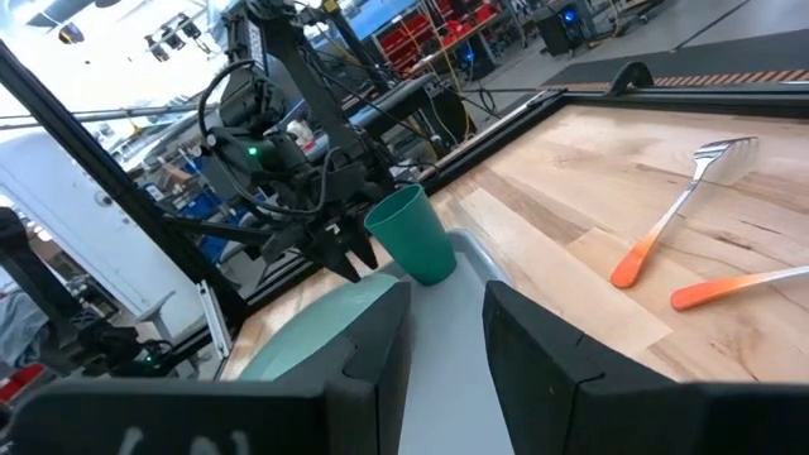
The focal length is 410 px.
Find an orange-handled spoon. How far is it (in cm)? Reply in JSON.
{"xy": [698, 295], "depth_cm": 27.3}
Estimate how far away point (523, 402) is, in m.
0.075
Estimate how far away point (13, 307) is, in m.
1.499
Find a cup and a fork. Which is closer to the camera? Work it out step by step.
Cup: at (402, 223), depth ≈ 45.0 cm
Fork: at (712, 151), depth ≈ 39.8 cm
Depths: 39.8 < 45.0
Closer to the camera: fork
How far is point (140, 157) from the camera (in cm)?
468.9
